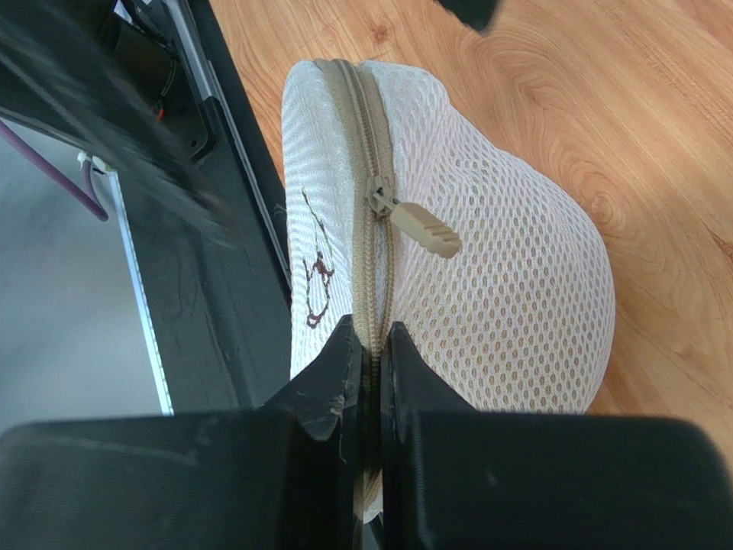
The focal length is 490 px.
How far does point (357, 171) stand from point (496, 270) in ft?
0.227

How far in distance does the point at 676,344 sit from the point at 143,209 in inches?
15.76

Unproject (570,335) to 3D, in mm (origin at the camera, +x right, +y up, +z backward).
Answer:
(76, -22, -180)

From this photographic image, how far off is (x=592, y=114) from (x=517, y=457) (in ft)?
0.923

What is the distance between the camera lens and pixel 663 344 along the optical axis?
22.9 cm

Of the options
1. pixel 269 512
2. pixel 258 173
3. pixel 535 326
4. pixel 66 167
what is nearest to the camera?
pixel 269 512

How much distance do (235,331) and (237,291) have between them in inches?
1.14

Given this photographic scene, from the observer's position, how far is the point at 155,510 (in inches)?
1.22

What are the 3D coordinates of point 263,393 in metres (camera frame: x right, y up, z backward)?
(-0.068, -0.078, -0.328)

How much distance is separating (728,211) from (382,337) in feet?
0.670

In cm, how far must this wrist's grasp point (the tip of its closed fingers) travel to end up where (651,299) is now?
16.1

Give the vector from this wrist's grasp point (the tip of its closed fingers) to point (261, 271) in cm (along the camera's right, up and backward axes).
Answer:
(-7.8, 1.9, -20.5)

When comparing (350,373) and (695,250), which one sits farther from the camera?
(695,250)

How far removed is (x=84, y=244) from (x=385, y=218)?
16.64 inches

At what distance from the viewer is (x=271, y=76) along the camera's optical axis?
39.3cm

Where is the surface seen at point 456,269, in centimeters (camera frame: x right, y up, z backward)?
(3.1, 0.2, -16.6)

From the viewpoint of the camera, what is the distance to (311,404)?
8.4 centimetres

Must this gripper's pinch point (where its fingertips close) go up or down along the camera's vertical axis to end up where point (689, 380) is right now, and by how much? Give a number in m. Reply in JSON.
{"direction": "down", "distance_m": 0.032}

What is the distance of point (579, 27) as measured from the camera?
0.927ft

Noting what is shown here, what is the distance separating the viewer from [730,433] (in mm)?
210

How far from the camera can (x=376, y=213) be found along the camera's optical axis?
0.406ft

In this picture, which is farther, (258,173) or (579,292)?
(258,173)

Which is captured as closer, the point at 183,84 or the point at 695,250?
the point at 695,250

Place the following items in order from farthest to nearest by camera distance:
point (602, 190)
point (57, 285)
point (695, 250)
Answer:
point (57, 285) → point (602, 190) → point (695, 250)

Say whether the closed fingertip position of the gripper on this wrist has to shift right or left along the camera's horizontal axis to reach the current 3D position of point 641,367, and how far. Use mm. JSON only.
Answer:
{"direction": "right", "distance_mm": 129}

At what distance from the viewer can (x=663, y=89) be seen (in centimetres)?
25.3

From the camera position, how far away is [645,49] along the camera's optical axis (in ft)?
0.860
